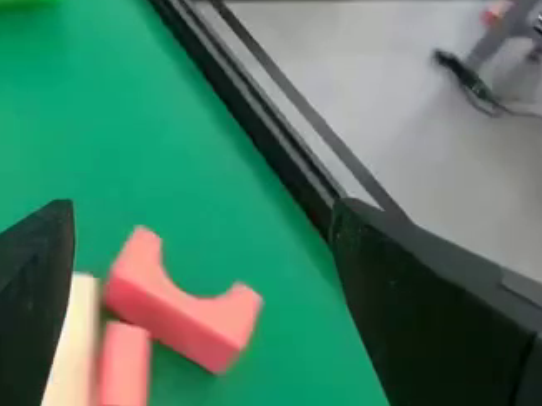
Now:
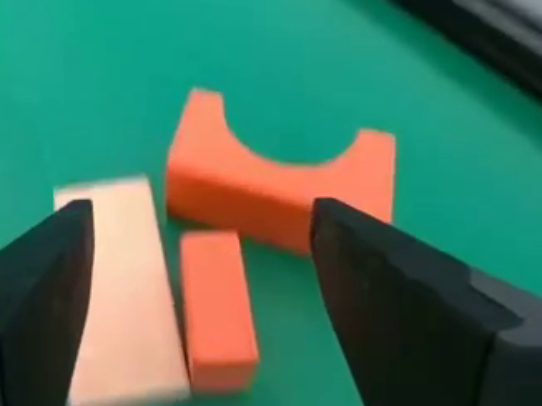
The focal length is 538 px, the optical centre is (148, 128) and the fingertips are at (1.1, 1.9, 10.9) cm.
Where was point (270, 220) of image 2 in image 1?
[170, 329]
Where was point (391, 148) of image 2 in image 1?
[255, 304]
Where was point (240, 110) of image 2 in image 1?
[168, 250]
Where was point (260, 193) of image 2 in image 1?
[168, 309]
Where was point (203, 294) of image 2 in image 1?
[117, 363]
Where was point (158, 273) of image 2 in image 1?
[89, 343]
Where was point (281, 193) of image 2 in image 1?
[181, 312]
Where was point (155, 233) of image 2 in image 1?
[91, 317]
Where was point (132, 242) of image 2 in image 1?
[76, 315]
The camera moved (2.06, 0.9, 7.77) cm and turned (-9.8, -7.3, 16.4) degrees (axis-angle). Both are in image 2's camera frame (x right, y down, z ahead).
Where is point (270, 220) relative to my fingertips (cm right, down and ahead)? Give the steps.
In image 1: (170, 329)
Lens distortion: small
With the camera's turn undone = (170, 329) rotated by (9.8, 7.3, -16.4) degrees = (278, 210)
Disparity in y = 210 − 220 = -10 px
Pixels from centre = 210 − 128 = 82 px
Depth = (focal length × move down − pixels from centre × move ahead) / disparity = (538 × 0.9 − 82 × 7.77) / (-10) = (484.2 − 637.14) / (-10) = -152.94 / (-10) = 15.3 cm
Right of the camera = (x − centre x) × depth / focal length = (270 − 148) × 15.3 / 538 = 3.5 cm
Down from the camera = (y − centre y) × depth / focal length = (220 − 128) × 15.3 / 538 = 2.6 cm
From the fingertips = (right, down, depth) − fingertips = (3.5, 2.6, 15.3) − (1.1, 1.9, 10.9) = (2.4, 0.7, 4.4) cm
Would the fingertips close on that exact spot? no
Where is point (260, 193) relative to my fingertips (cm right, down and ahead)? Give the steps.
In image 1: (168, 309)
Lens distortion: small, but the point shifts too little to triangulate reliably
Estimated depth ≈ 14.9 cm
Right of the camera = (x − centre x) × depth / focal length = (260 − 148) × 14.9 / 538 = 3.1 cm
Down from the camera = (y − centre y) × depth / focal length = (193 − 128) × 14.9 / 538 = 1.8 cm
From the fingertips = (right, down, depth) − fingertips = (3.1, 1.8, 14.9) − (1.1, 1.9, 10.9) = (2.0, -0.1, 4.0) cm
Would the fingertips close on that exact spot? no
